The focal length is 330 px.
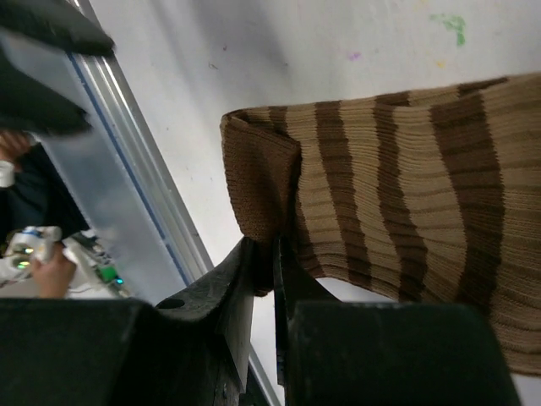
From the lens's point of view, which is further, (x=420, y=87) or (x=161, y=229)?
(x=161, y=229)

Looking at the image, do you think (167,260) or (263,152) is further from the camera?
(167,260)

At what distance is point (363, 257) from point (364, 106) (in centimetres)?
5.8

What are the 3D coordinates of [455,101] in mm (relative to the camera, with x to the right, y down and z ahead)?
(44, -25, 81)

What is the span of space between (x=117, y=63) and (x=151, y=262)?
0.896 feet

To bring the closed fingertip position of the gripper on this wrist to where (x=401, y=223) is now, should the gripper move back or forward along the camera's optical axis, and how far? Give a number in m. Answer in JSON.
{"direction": "back", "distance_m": 0.042}

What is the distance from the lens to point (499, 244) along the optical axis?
8.8 cm

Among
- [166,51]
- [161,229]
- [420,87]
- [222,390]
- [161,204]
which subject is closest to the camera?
[222,390]

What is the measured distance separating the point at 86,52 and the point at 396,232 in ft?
0.338

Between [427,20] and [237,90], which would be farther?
[237,90]

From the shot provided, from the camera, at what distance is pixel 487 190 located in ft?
0.275

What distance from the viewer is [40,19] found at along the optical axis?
0.076 metres

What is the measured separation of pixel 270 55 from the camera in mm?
126

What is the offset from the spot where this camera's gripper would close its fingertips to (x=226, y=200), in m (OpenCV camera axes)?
(-0.027, -0.019, 0.060)

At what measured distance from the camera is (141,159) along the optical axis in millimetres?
281

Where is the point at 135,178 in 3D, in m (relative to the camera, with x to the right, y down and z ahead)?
(-0.134, -0.021, 0.314)

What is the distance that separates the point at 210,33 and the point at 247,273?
0.108 m

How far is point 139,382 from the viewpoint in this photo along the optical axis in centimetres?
3.1

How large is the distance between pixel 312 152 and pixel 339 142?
13mm

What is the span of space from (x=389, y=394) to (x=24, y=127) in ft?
0.314

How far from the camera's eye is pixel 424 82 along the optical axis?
9.0cm

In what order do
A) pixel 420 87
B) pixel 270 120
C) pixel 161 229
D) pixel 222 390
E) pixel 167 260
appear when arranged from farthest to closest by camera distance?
pixel 167 260 → pixel 161 229 → pixel 270 120 → pixel 420 87 → pixel 222 390

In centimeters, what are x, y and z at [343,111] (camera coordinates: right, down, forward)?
(2.1, -2.9, 10.7)

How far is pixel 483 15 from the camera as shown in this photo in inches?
2.93

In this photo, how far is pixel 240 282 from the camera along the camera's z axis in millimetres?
95

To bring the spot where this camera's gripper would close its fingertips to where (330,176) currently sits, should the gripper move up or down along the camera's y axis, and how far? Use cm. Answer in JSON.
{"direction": "up", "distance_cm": 2.8}

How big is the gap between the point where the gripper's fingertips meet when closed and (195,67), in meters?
0.094
